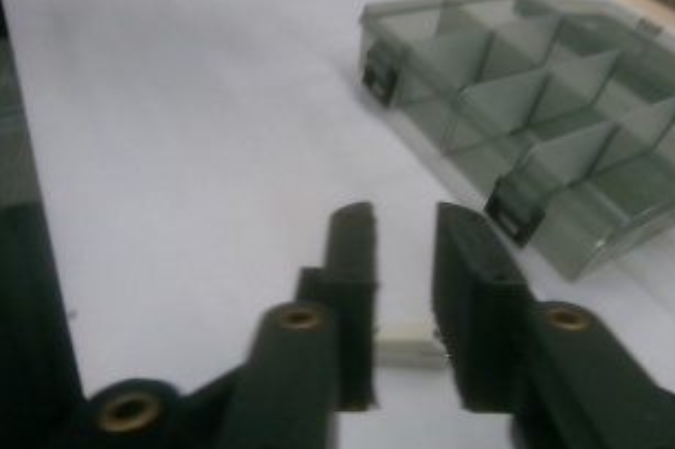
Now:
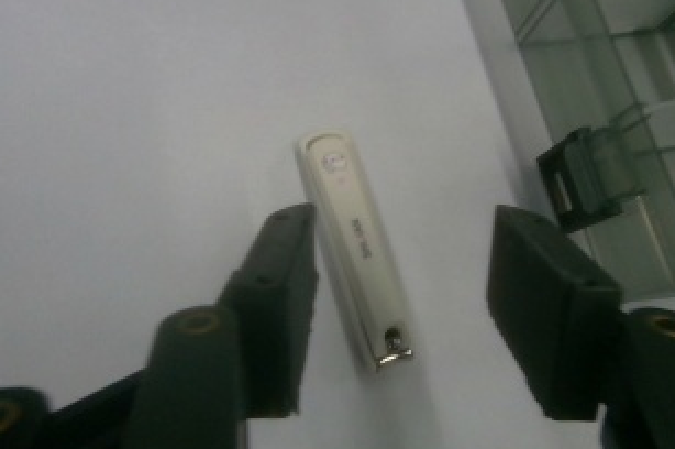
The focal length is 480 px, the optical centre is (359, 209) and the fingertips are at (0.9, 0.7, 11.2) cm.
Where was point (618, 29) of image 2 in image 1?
[504, 129]
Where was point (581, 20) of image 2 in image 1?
[480, 126]
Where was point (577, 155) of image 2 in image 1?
[504, 192]
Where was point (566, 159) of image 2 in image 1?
[500, 200]
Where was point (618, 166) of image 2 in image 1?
[529, 186]
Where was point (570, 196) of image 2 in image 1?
[513, 222]
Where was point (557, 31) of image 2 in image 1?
[467, 138]
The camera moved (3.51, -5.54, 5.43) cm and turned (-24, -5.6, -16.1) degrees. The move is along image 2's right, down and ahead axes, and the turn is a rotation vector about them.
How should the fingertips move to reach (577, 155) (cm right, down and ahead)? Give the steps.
Same point in image 1: (504, 192)
Lens distortion: small
Without the rotation = (504, 192) rotated by (24, 5.6, 16.1) degrees = (603, 29)
Shift in y = 29 - 155 = -126 px
Pixels from centre = 29 - 209 = -180 px
Depth = (focal length * move down - pixels from centre * move ahead) / shift = (480 * (-5.54) - (-180) * 5.43) / (-126) = (-2659.2 - (-977.4)) / (-126) = -1681.8 / (-126) = 13.3 cm
Right of the camera = (x - centre x) * depth / focal length = (577 - 359) * 13.3 / 480 = 6.0 cm
Down from the camera = (y - centre y) * depth / focal length = (155 - 209) * 13.3 / 480 = -1.5 cm
From the fingertips = (right, down, depth) - fingertips = (6.0, -1.5, 13.3) - (0.9, 0.7, 11.2) = (5.1, -2.2, 2.1) cm
Between the fingers? no
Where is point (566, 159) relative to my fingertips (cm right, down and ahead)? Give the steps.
Same point in image 1: (500, 200)
Lens distortion: small
Without the rotation = (500, 200) rotated by (24, 5.6, 16.1) degrees = (594, 37)
Shift in y = 37 - 159 = -122 px
Pixels from centre = 37 - 209 = -172 px
Depth = (focal length * move down - pixels from centre * move ahead) / shift = (480 * (-5.54) - (-172) * 5.43) / (-122) = (-2659.2 - (-933.96)) / (-122) = -1725.24 / (-122) = 14.1 cm
Right of the camera = (x - centre x) * depth / focal length = (566 - 359) * 14.1 / 480 = 6.1 cm
Down from the camera = (y - centre y) * depth / focal length = (159 - 209) * 14.1 / 480 = -1.5 cm
From the fingertips = (right, down, depth) - fingertips = (6.1, -1.5, 14.1) - (0.9, 0.7, 11.2) = (5.2, -2.2, 2.9) cm
Between the fingers? no
